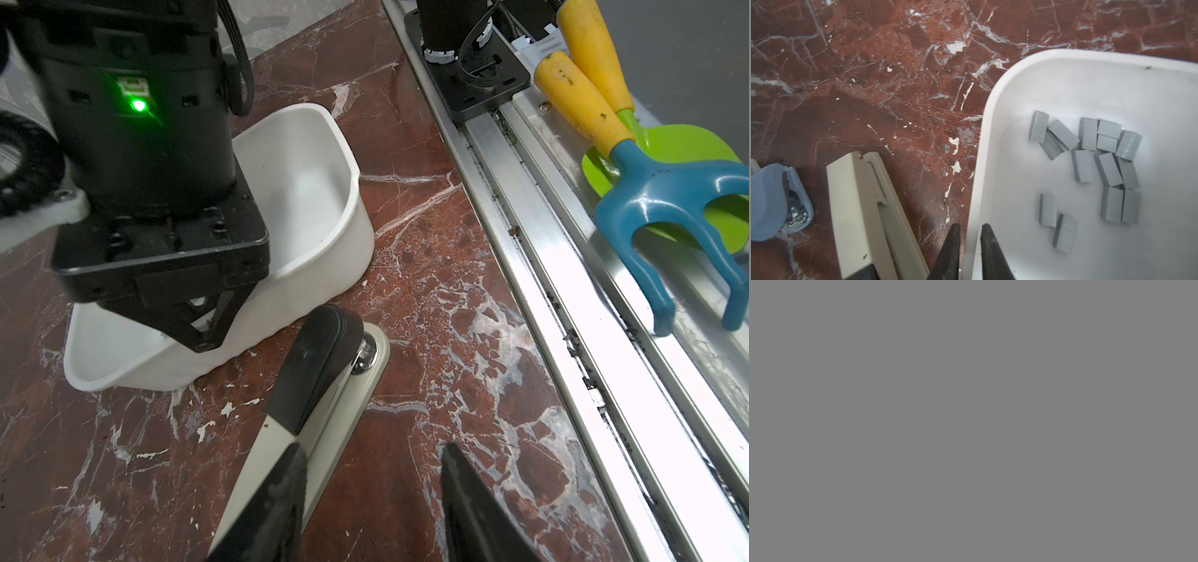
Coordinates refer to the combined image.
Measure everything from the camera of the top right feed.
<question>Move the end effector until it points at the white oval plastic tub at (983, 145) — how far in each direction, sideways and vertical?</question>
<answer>Right: 10 millimeters and up: 44 millimeters.</answer>
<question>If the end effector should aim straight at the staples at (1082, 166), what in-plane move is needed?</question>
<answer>Right: 104 millimeters and up: 4 millimeters.</answer>
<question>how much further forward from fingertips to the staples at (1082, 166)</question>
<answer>55 millimeters.</answer>
